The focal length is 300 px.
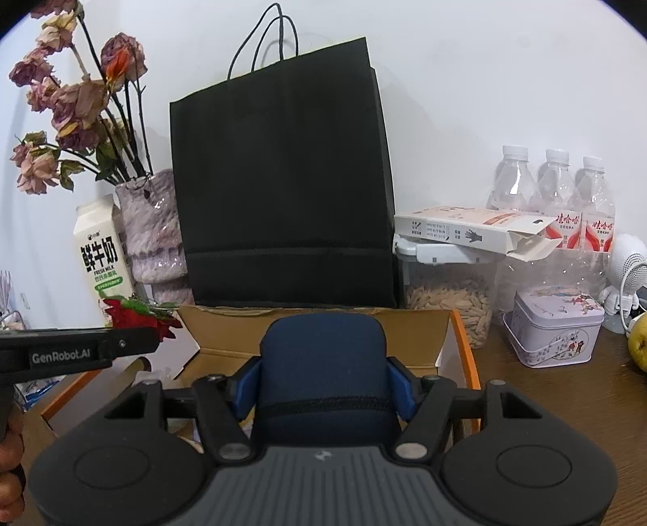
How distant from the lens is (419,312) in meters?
0.27

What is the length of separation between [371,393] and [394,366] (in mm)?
19

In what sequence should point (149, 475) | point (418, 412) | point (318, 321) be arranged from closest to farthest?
point (149, 475) < point (418, 412) < point (318, 321)

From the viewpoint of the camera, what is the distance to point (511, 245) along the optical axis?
21.0 centimetres

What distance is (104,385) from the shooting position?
22.7cm

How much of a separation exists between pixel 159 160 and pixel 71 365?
0.45 m

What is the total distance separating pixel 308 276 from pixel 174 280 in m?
0.20

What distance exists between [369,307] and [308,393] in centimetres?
18.0

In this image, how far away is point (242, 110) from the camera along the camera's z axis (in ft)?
0.85

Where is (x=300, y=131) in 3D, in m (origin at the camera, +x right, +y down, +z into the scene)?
(-0.022, -0.148, 0.249)

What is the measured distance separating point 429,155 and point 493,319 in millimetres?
220

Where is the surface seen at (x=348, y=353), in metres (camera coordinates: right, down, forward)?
(0.010, 0.025, 0.123)

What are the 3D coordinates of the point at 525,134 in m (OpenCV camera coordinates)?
(0.252, -0.196, 0.275)

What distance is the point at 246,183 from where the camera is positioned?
0.29 meters

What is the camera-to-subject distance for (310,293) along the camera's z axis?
1.033 ft

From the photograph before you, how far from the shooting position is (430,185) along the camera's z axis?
1.124 ft

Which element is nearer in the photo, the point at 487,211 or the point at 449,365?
the point at 449,365

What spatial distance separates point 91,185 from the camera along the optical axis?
49.1 centimetres

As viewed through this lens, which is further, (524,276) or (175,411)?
(524,276)

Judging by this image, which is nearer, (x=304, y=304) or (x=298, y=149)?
(x=298, y=149)

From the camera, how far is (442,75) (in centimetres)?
27.6

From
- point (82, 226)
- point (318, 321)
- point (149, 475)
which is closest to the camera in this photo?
point (149, 475)

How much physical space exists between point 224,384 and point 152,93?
53.1 centimetres
